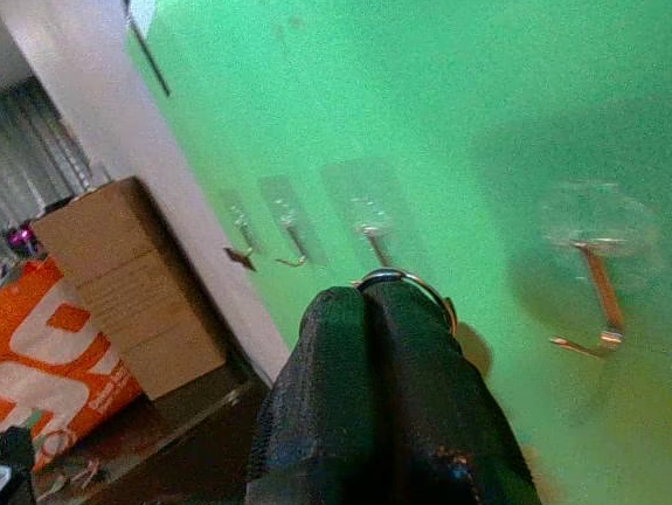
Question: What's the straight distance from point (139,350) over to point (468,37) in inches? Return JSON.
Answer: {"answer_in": 34.7}

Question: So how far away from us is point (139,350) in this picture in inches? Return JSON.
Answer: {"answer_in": 33.8}

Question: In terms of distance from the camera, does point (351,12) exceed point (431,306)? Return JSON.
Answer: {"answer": true}

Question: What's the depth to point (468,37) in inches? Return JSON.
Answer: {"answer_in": 3.9}

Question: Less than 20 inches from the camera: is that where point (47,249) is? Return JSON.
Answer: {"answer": false}

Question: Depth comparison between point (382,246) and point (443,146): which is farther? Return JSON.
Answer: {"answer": "point (382,246)"}

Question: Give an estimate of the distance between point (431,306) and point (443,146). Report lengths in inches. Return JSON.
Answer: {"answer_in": 2.0}

